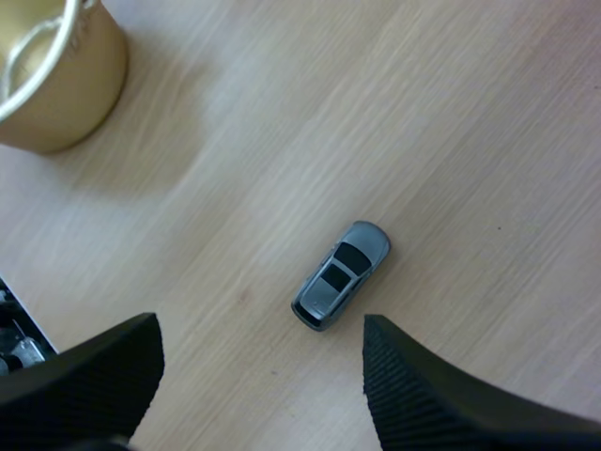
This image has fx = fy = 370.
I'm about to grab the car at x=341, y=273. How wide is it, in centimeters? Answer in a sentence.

The car at x=341, y=273 is approximately 2.5 cm in width.

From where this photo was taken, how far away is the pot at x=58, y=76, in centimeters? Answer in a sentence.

The range from the camera to the pot at x=58, y=76 is 22.5 cm.

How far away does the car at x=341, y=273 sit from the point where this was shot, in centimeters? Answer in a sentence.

The estimated depth of the car at x=341, y=273 from the camera is 19.5 cm.

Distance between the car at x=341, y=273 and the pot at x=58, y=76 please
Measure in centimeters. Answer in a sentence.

The car at x=341, y=273 and the pot at x=58, y=76 sit about 21.3 cm from each other.

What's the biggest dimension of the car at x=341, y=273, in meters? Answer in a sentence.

Physically, the car at x=341, y=273 is about 0.067 m in length.

